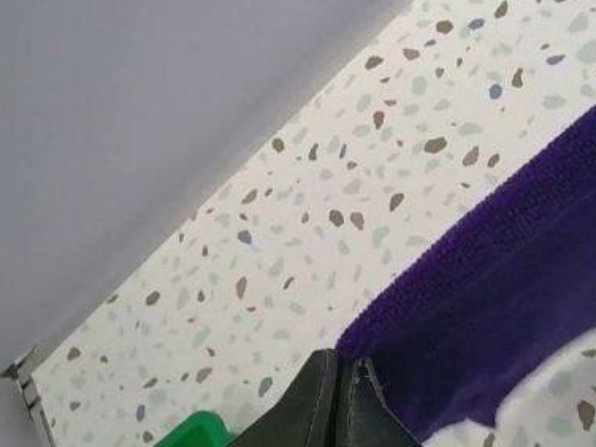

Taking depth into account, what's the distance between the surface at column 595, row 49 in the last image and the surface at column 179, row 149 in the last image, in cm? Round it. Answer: 41
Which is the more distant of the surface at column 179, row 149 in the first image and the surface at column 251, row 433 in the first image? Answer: surface at column 179, row 149 in the first image
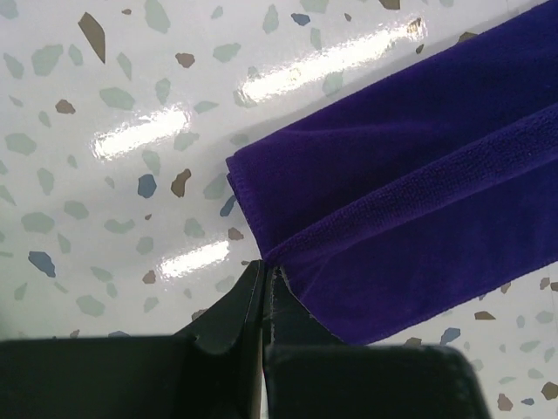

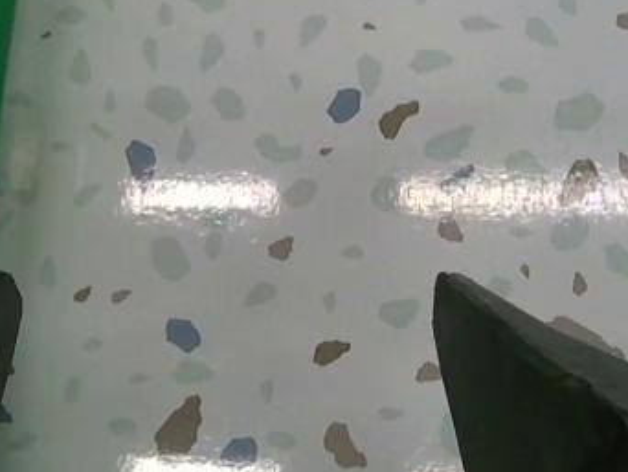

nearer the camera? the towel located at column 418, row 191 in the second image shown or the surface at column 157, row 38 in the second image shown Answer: towel located at column 418, row 191 in the second image shown
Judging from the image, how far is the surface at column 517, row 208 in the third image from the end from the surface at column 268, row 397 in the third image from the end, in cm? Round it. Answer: 44
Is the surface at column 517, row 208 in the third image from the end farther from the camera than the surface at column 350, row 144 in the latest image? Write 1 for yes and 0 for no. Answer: 0
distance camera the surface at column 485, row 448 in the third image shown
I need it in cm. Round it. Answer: 12
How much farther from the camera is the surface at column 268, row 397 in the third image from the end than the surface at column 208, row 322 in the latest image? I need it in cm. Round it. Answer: 25
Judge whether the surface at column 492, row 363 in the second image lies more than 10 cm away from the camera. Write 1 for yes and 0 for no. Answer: 1
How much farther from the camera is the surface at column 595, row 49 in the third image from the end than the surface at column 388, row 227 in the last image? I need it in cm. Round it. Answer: 22
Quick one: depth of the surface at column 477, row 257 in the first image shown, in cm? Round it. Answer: 14
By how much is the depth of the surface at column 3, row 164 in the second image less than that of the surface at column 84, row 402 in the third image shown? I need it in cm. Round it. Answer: 8
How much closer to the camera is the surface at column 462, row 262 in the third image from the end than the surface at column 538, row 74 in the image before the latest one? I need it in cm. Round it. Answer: 6
